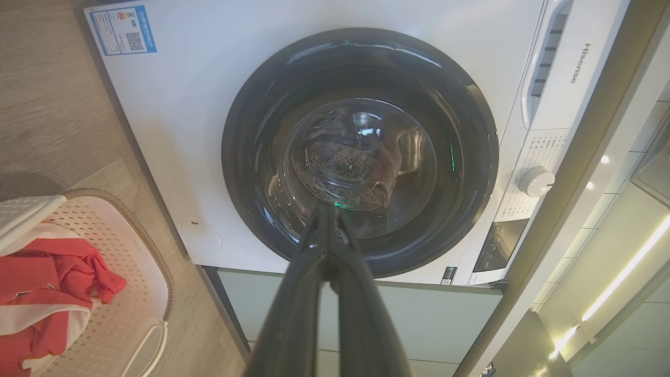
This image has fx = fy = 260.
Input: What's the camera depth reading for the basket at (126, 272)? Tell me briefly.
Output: Somewhere near 0.451 m.
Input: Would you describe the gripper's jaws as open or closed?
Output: The gripper's jaws appear to be closed, with their tips together.
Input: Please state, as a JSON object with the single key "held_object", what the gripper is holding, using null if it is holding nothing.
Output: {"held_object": null}
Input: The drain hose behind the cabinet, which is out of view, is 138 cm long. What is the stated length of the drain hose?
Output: The stated length of the drain hose is 138 cm.
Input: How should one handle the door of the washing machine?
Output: The door should be opened gently by its edge, without forcing it, and only when the machine is not running.
